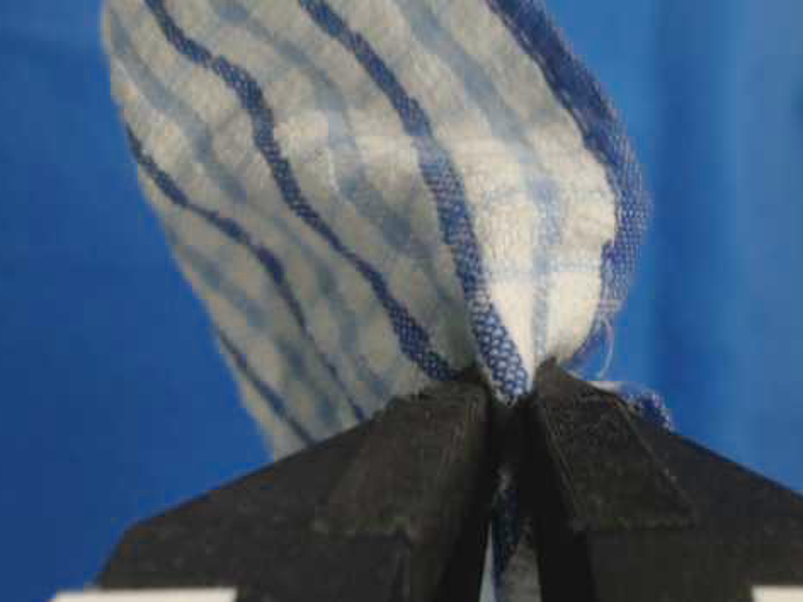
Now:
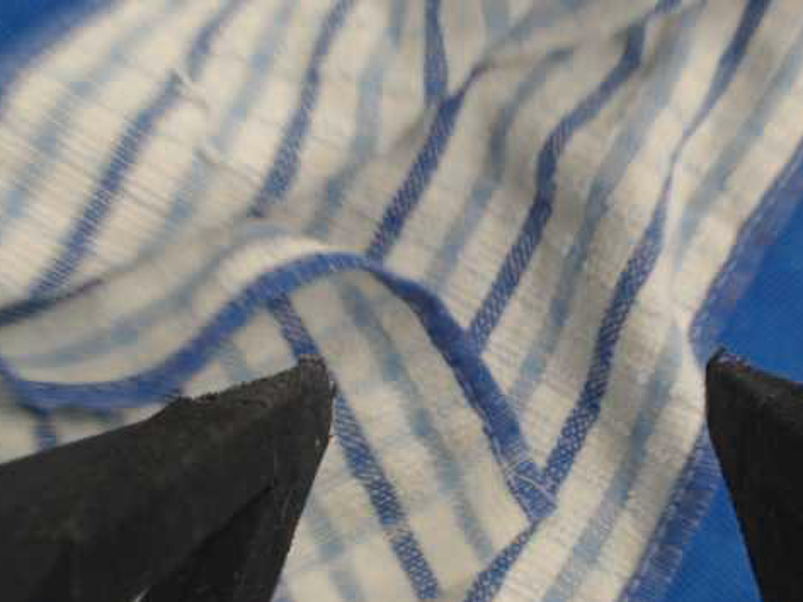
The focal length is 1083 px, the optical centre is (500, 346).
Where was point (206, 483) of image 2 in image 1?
on the gripper
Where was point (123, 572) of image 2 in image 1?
on the gripper
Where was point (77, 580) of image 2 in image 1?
on the gripper
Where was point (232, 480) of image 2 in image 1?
on the gripper
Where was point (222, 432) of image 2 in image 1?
on the gripper
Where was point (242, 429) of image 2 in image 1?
on the gripper
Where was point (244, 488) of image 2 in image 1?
on the gripper
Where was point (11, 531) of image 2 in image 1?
on the gripper
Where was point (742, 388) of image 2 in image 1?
on the gripper
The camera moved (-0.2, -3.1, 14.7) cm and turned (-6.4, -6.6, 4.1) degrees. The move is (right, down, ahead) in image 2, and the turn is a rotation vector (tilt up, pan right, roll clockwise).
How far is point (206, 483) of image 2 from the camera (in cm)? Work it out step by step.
In image 1: it moves with the camera, so can't triangulate
Estimated depth ≈ 11.8 cm
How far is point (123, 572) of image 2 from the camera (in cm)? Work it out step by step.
In image 1: it moves with the camera, so can't triangulate
Estimated depth ≈ 10.0 cm
